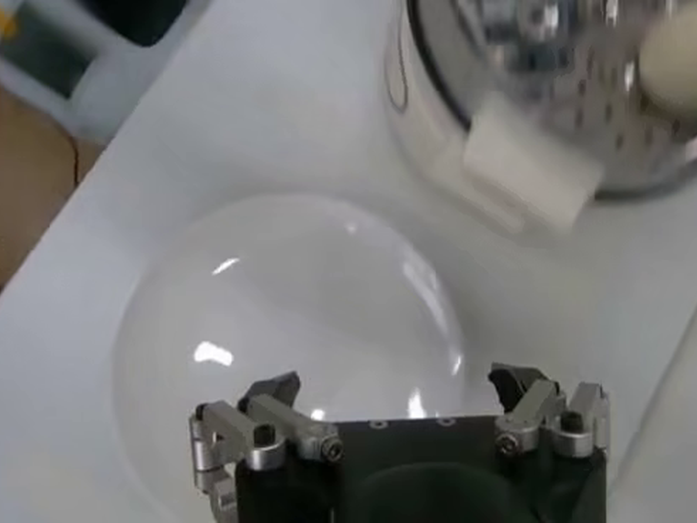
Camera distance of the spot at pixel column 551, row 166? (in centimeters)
27.1 cm

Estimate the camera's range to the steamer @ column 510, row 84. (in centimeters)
26.4 cm

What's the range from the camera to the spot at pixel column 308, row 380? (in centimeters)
43.9 cm

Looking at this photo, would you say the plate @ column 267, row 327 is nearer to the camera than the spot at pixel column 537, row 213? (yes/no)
no

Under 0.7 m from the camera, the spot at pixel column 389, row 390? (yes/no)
yes

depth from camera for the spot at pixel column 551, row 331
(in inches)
18.2 in

